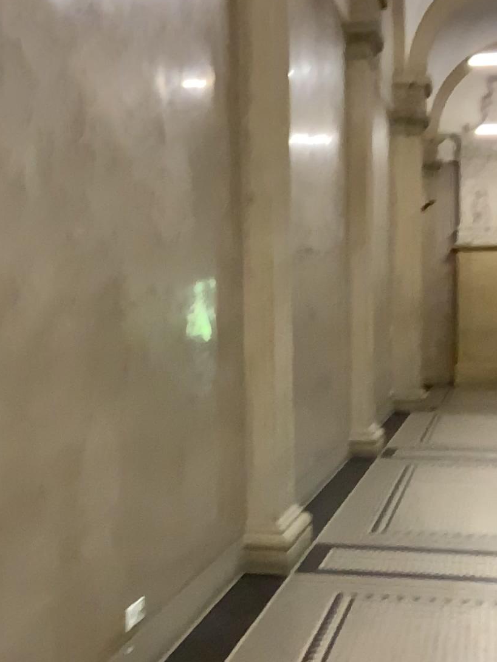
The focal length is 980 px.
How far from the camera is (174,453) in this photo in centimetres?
436

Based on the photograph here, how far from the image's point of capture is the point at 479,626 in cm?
438

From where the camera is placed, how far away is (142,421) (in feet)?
13.0

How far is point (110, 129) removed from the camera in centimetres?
366

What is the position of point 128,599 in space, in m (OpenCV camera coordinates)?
(-0.47, 1.05, 3.81)

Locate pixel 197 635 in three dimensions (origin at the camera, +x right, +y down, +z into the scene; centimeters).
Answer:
(-23, 136, 432)

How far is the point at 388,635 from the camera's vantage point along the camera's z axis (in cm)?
429

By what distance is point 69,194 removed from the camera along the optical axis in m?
3.29

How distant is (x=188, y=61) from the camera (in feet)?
15.1

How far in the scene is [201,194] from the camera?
15.7ft

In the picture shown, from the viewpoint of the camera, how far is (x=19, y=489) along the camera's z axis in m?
2.92
